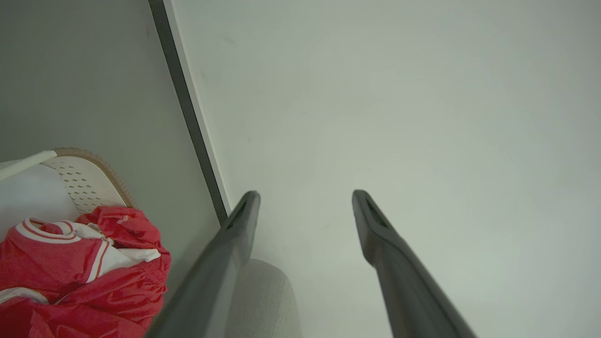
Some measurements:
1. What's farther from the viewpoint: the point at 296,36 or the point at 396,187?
the point at 396,187
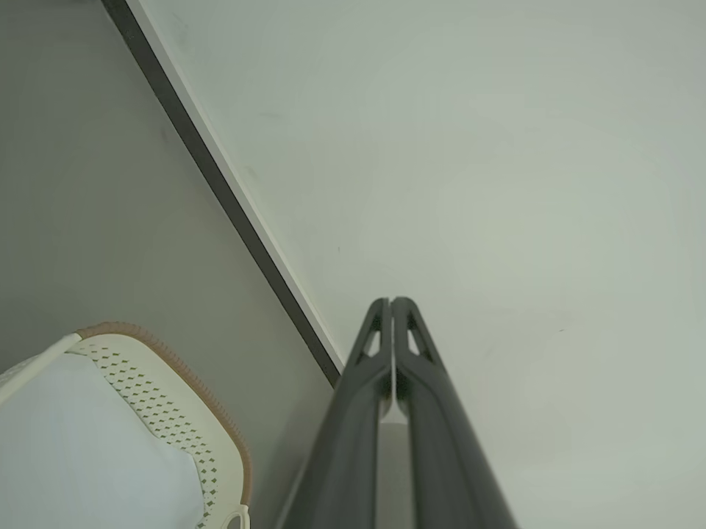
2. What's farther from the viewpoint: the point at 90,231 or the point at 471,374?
the point at 471,374
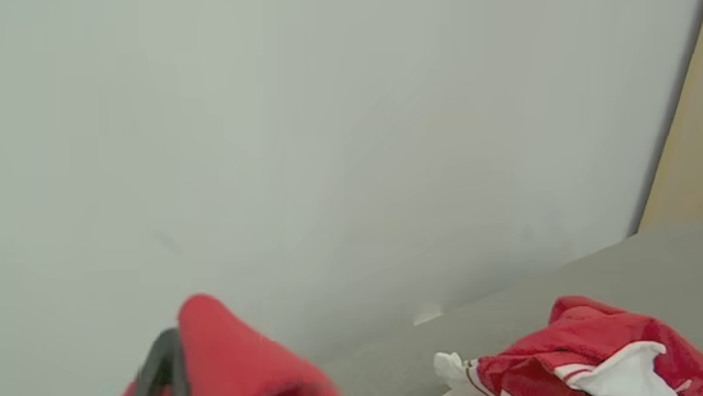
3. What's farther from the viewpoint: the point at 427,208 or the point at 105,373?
the point at 427,208
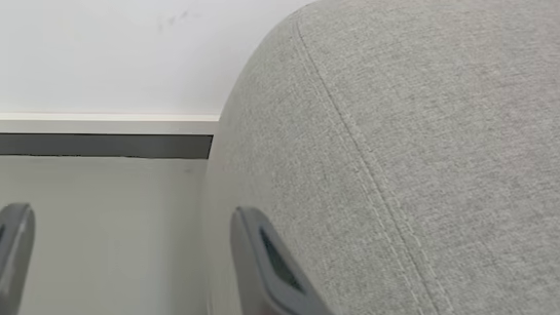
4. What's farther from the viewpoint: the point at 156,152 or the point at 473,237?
the point at 156,152
